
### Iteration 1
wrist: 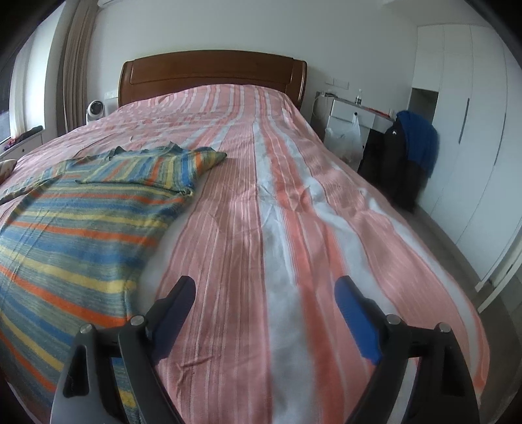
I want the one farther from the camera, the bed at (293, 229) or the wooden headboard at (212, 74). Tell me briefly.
Looks like the wooden headboard.
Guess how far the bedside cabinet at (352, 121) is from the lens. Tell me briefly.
About 1381 millimeters.
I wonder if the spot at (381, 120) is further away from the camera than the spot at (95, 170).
yes
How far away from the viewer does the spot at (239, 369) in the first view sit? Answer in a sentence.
The spot at (239, 369) in the first view sits about 100 millimeters away.
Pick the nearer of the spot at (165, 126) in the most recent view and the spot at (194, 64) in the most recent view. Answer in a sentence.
The spot at (165, 126) in the most recent view is closer.

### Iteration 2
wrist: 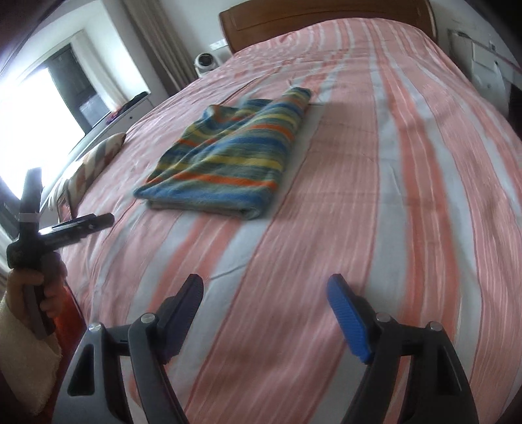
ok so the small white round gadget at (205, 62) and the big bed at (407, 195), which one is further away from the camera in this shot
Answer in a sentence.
That would be the small white round gadget.
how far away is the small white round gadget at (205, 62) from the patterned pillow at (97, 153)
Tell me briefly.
Looks like 1814 millimeters.
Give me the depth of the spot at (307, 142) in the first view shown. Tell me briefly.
Estimated at 571 millimeters.
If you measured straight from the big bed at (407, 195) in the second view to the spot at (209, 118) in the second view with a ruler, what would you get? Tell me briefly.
approx 310 millimeters
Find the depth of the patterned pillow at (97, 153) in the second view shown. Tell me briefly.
484 millimeters from the camera.
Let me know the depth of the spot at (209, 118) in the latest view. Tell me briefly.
Estimated at 298 millimeters.
